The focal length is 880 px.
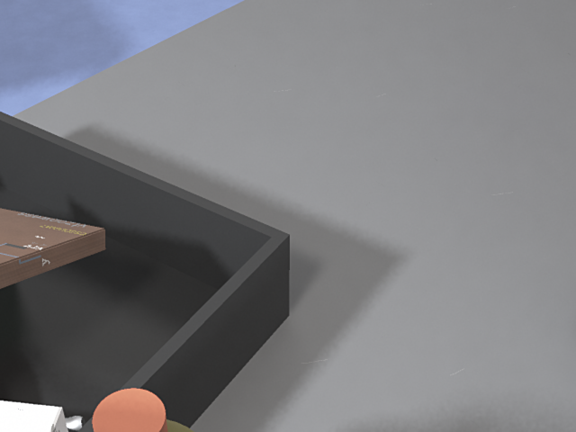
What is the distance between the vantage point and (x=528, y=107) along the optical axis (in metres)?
0.818

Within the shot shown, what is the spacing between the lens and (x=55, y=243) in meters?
0.506

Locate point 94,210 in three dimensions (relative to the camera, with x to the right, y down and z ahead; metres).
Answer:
(-0.146, -0.004, 0.662)

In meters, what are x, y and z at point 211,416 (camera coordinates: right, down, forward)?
(-0.048, 0.124, 0.548)

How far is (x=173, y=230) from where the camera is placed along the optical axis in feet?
2.033

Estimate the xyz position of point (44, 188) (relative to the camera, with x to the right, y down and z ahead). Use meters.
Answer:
(-0.190, -0.021, 0.684)

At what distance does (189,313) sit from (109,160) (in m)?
0.123

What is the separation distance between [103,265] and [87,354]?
86 millimetres

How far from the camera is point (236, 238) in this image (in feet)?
1.917

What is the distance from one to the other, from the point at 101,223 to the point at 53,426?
39.1 centimetres

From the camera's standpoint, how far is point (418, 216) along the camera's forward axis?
69.7 cm

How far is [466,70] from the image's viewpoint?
86.8 centimetres

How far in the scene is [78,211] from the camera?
67.5 centimetres

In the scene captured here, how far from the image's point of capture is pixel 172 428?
388mm

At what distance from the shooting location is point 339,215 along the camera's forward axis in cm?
69.7
